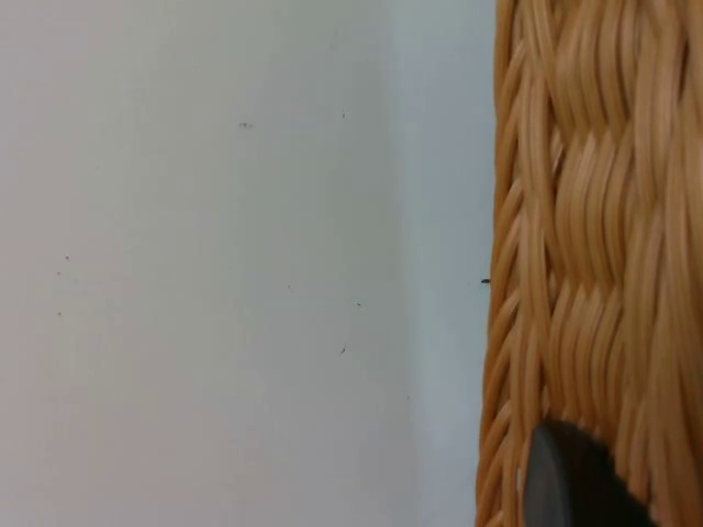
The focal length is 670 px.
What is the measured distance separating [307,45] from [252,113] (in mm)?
46

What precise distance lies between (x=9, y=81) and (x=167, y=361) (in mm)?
128

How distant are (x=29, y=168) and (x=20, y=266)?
39 mm

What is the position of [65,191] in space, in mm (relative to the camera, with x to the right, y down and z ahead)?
(-117, -34, 275)

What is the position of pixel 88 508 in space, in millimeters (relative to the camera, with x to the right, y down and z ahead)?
(-108, 95, 275)

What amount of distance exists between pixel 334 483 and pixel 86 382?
0.13 meters

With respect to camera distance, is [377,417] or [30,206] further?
[377,417]

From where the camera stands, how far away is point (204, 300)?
0.988 feet

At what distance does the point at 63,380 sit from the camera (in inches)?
10.72

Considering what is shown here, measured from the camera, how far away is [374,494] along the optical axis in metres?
0.34

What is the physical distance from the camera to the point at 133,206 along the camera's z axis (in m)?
0.29

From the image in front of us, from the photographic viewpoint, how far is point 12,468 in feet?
0.86

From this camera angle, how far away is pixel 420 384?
1.170 ft

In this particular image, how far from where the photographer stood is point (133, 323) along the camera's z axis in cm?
28.6

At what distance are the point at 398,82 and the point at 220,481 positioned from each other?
217 millimetres

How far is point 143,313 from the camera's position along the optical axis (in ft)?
0.95

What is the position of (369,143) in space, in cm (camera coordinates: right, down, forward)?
(0.7, -6.8, 34.6)

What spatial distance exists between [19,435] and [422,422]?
0.19 metres

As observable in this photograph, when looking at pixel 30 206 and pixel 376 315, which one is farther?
pixel 376 315

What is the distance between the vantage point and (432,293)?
1.188ft
